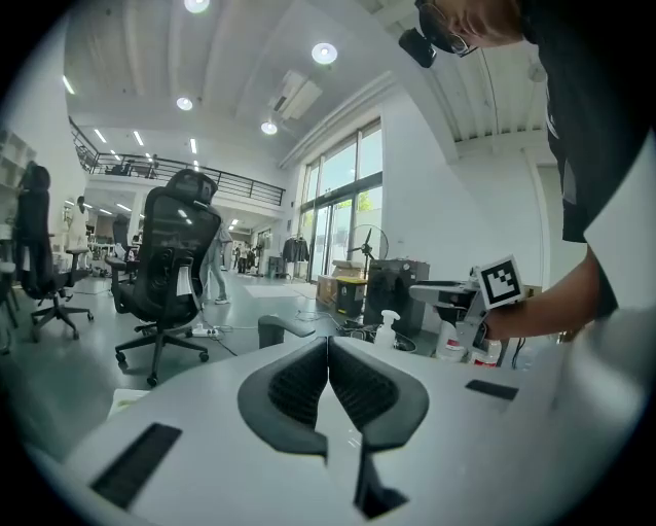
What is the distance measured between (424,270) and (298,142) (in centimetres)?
598.1

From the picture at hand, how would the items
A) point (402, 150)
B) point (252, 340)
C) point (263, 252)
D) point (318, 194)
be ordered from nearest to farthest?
1. point (252, 340)
2. point (402, 150)
3. point (318, 194)
4. point (263, 252)

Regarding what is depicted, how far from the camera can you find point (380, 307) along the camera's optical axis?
1789mm

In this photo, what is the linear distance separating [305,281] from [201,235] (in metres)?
4.505

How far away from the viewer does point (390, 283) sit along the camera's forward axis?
5.664 feet

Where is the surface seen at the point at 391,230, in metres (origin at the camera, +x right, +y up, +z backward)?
(1.121, 0.585, -2.609)

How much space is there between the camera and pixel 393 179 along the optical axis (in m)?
2.578

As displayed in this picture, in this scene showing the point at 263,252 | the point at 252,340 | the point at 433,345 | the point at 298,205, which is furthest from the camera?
the point at 263,252

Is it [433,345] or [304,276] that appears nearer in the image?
[433,345]

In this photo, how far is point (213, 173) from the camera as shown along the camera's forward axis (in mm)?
4504

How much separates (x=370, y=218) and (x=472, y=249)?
2152 mm

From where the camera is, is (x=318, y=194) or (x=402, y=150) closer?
(x=402, y=150)

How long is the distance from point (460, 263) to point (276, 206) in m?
6.419

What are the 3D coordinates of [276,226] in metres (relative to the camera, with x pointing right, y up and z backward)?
(-2.323, 1.615, -6.662)

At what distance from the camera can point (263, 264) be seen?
6276mm

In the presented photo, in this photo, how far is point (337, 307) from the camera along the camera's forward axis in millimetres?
2484

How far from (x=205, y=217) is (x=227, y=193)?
5.558 meters

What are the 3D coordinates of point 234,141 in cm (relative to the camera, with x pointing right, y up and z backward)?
(-367.1, 479.6, -465.2)

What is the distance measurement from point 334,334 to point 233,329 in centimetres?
109.0

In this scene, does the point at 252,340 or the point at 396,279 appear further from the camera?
the point at 396,279

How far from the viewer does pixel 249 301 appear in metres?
2.442

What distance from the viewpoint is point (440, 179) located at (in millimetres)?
1921

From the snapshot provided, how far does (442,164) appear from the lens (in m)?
1.867
